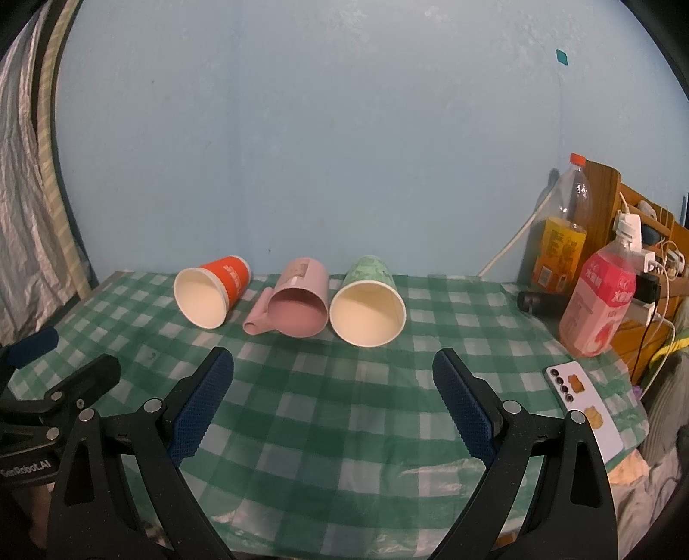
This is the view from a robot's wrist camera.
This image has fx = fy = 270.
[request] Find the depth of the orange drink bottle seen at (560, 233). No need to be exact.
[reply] 12 inches
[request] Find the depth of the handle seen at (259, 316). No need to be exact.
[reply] 13 inches
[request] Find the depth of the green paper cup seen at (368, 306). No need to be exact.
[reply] 14 inches
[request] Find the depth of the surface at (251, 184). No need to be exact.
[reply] 15 inches
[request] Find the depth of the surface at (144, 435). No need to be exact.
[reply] 2 inches
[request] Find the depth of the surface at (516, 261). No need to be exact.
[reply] 16 inches
